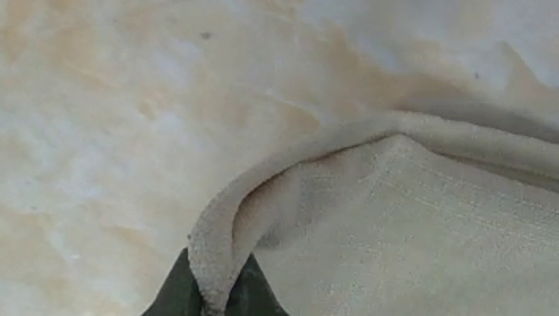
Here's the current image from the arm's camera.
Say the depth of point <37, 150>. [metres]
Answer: About 0.210 m.
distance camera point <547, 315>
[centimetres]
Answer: 21.3 cm, roughly.
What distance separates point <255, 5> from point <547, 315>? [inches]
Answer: I get 5.0 in.
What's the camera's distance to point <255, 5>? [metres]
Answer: The depth is 0.185 m.
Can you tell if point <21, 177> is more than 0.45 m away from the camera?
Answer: Nope.
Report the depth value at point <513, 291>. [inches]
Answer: 8.2 in.
